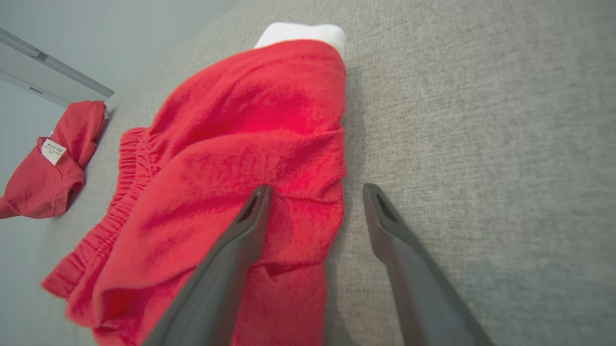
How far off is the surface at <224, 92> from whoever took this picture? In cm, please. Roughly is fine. 10 centimetres
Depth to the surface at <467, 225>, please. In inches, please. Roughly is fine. 3 inches
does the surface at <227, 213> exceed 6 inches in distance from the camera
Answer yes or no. no
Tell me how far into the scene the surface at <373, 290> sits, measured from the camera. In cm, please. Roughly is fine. 9 centimetres
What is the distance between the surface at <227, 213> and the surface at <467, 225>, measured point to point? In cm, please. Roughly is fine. 9 centimetres
